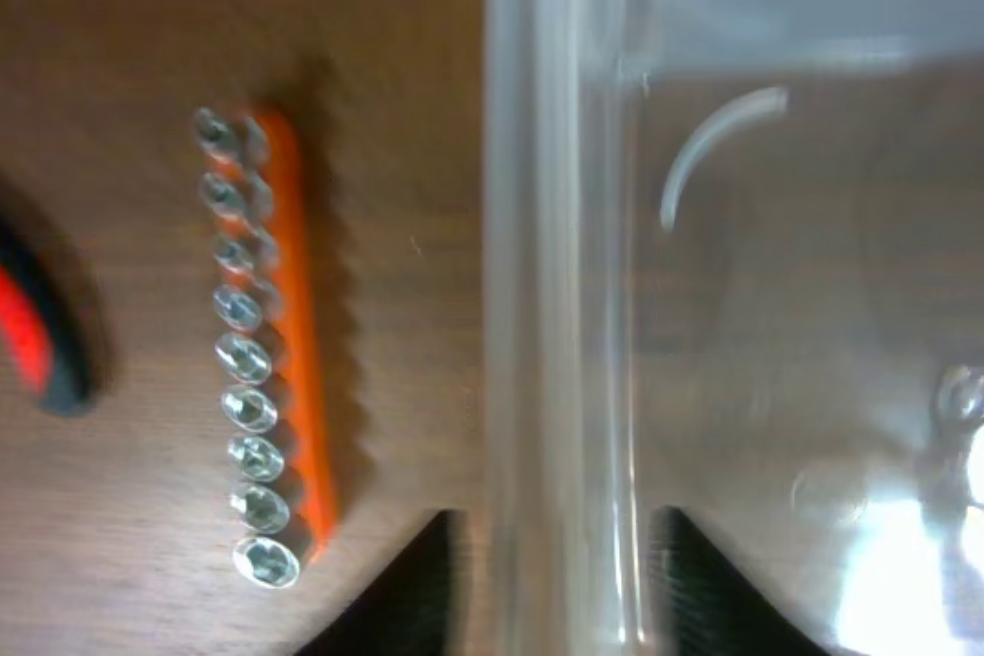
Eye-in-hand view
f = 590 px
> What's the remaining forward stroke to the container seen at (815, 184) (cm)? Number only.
7
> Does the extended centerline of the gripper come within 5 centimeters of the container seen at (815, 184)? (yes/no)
No.
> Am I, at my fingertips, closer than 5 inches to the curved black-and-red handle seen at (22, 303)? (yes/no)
No.
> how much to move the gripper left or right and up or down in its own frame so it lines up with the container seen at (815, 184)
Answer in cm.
right: 6, then up: 4
